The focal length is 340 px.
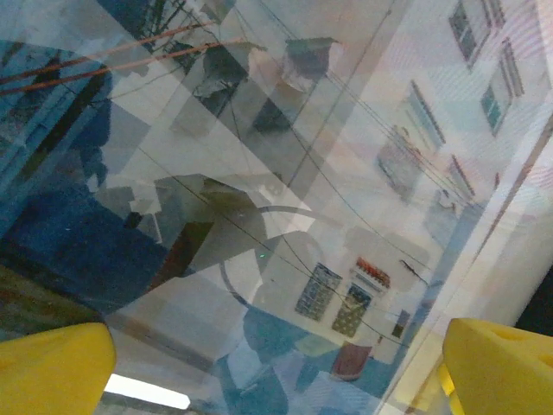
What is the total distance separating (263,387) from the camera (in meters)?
0.130

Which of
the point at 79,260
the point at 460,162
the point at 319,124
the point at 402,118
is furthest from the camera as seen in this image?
the point at 460,162

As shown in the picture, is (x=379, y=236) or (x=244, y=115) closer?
(x=244, y=115)

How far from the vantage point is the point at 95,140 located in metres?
0.081

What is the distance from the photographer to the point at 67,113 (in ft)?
0.252

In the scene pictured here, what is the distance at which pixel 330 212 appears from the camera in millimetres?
128

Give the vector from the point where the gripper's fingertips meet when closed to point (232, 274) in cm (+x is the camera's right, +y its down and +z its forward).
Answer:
(-1.4, -1.4, 1.8)

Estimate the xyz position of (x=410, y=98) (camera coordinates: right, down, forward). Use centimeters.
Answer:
(5.7, -4.5, 13.8)

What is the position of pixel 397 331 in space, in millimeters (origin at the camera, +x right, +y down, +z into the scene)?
(64, 63, 172)

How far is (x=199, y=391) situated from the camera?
0.115 metres

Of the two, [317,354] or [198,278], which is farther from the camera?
[317,354]

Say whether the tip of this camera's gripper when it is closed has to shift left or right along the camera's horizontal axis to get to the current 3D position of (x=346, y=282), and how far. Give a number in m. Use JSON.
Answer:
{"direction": "right", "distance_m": 0.030}

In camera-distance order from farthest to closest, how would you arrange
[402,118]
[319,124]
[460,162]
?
[460,162]
[402,118]
[319,124]

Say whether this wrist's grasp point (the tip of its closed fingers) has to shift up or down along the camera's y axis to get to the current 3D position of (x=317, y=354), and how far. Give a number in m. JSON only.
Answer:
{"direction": "down", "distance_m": 0.027}

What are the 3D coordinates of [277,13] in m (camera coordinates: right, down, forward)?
(0.002, -0.057, 0.099)

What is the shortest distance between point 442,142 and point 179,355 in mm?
142

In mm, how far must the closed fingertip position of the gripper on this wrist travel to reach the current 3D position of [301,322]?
43

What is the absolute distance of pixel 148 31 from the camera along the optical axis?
0.268 ft

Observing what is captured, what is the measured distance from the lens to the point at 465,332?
8.4 cm

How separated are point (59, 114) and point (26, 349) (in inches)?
2.04

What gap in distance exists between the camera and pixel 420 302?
178 mm

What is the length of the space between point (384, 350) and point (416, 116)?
11.4cm

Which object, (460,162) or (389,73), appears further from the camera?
(460,162)

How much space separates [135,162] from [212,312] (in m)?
0.054

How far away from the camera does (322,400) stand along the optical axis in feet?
0.500

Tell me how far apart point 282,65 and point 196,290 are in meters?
0.074

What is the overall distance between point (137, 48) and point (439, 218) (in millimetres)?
152
